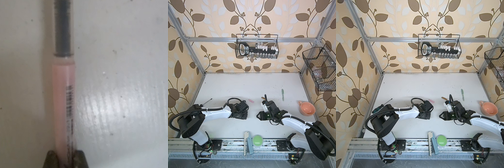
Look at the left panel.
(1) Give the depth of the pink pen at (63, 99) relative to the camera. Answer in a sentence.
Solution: Its depth is about 8.7 cm.
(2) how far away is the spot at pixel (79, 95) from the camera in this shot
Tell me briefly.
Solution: Approximately 9.4 cm.
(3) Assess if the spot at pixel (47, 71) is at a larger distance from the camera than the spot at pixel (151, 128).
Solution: no
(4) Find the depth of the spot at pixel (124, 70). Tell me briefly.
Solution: Estimated at 9.5 cm.
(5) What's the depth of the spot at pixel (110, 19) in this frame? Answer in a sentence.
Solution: That's 8.6 cm.
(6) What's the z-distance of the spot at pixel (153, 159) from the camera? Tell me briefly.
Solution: Looks like 11.7 cm.
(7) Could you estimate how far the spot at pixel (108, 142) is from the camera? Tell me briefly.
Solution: 10.6 cm.
